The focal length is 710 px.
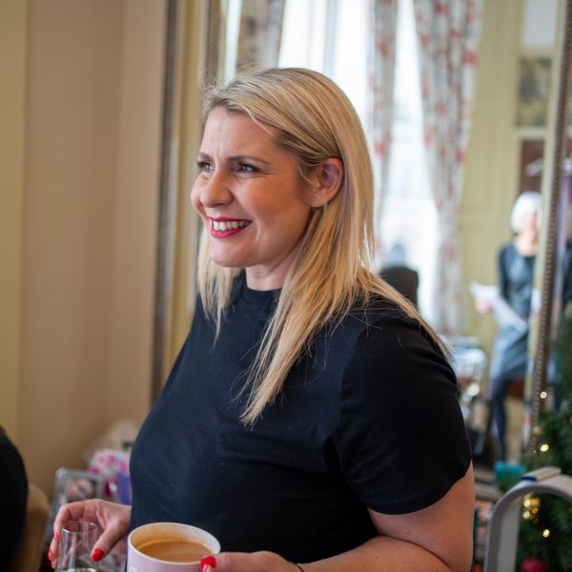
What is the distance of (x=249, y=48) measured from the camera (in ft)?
8.64

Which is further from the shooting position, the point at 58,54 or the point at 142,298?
the point at 142,298

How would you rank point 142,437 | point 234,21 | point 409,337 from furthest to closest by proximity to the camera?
point 234,21
point 142,437
point 409,337

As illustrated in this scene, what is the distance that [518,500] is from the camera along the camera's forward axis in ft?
4.03

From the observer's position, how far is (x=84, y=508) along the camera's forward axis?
1.08m

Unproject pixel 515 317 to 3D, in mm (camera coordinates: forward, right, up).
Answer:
(2250, 731, -102)

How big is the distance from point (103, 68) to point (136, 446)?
1850 mm

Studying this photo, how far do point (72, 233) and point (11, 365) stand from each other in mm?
551

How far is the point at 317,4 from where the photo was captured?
2.53 meters

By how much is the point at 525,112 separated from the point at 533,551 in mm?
1266

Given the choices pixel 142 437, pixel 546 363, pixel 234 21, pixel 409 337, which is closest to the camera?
pixel 409 337

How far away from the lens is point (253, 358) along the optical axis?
1064mm

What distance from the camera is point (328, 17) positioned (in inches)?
97.9

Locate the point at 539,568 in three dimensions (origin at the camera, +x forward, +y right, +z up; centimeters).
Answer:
(165, 59, -66)

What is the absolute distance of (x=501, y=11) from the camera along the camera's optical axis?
219 centimetres

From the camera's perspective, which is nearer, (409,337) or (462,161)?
(409,337)

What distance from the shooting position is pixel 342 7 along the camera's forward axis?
2.45m

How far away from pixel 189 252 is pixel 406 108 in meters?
0.98

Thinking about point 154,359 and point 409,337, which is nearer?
point 409,337

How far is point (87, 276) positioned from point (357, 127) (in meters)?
1.81

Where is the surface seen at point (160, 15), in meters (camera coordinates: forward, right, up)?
(2.66, -0.47, 1.02)

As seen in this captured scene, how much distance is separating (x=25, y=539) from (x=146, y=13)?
196 cm

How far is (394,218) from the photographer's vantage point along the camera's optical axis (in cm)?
235
